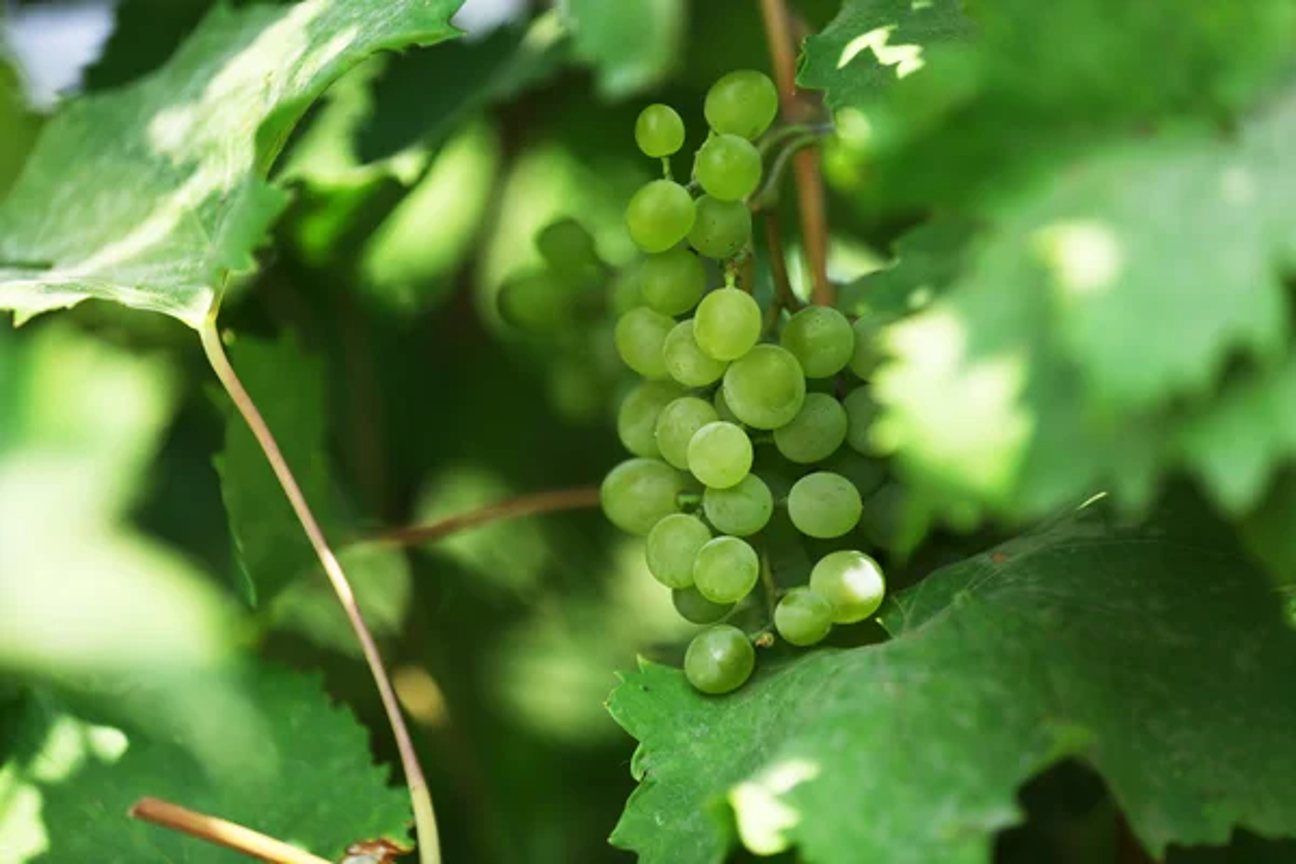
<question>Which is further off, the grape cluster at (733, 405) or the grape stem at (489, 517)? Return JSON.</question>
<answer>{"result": "grape stem"}</answer>
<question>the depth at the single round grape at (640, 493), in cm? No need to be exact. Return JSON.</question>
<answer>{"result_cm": 36}</answer>
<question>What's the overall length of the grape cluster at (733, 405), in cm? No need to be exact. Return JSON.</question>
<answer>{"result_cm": 10}</answer>
